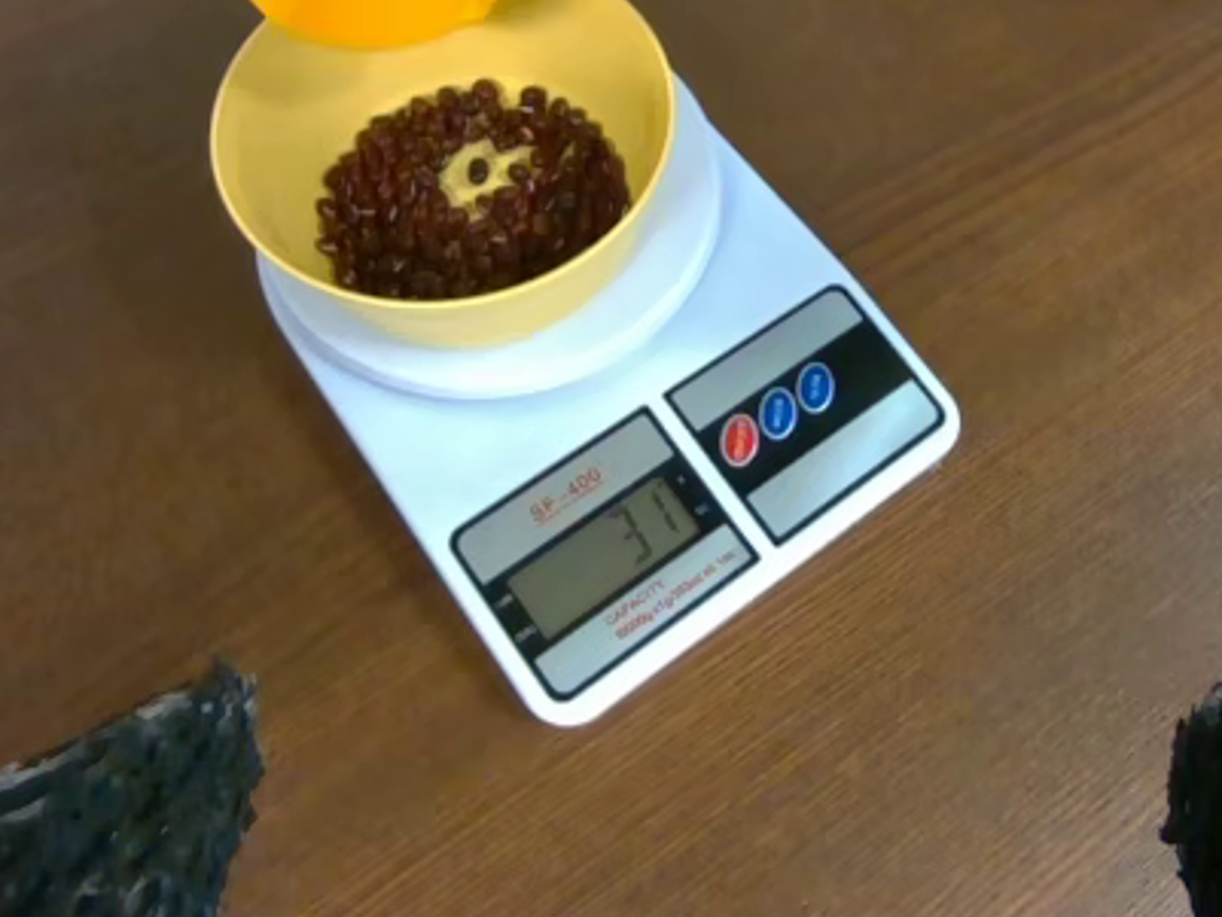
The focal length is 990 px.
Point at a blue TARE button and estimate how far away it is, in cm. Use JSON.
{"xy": [812, 382], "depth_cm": 30.2}
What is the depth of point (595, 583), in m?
0.274
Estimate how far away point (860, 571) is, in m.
0.298
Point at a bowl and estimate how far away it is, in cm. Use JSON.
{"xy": [562, 41], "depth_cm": 29.7}
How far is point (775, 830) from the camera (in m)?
0.266
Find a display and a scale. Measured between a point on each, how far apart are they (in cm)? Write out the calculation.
Display: pixel (638, 531), depth ~ 28.0 cm
Scale: pixel (629, 458), depth ~ 28.7 cm
Difference across the image ~ 2.1 cm
Depth difference = 28.7 - 28.0 = 0.7 cm
Total distance = sqrt(difference across the image**2 + depth difference**2) = sqrt(2.1**2 + 0.7**2) = 2.2 cm
